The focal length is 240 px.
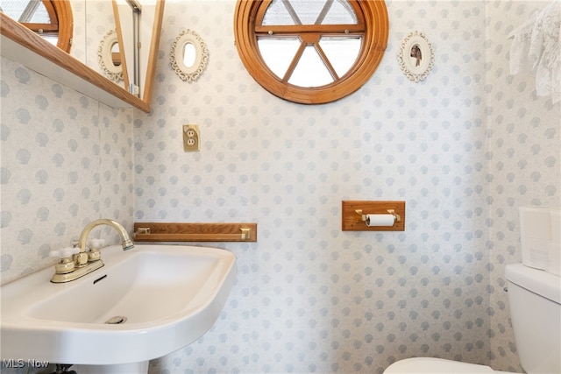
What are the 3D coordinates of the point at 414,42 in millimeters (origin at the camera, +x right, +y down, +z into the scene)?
(641, -693, 1157)

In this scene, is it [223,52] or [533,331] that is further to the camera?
[223,52]

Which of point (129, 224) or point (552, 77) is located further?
point (129, 224)

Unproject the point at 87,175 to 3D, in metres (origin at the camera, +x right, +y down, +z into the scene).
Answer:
(-0.73, -0.04, 0.92)

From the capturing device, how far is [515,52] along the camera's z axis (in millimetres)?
915

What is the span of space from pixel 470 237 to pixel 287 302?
948 millimetres

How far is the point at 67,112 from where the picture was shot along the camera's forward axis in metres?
0.83

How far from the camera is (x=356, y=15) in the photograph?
121 cm

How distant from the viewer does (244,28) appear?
3.76 ft

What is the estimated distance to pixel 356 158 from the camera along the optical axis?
1173 mm

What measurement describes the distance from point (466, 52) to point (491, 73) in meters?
0.15

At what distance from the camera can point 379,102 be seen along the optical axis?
1169 millimetres

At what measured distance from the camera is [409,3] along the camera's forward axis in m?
1.16

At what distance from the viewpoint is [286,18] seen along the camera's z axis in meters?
1.22

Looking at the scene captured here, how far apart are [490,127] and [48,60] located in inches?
67.6

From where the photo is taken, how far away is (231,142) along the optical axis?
1.17 metres

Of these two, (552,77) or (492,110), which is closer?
(552,77)

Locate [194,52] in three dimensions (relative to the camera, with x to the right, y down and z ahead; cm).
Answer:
(-42, -65, 117)

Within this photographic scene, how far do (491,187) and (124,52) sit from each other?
5.75 feet

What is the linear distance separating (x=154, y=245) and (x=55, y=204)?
1.30 feet

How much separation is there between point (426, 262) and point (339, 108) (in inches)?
34.0
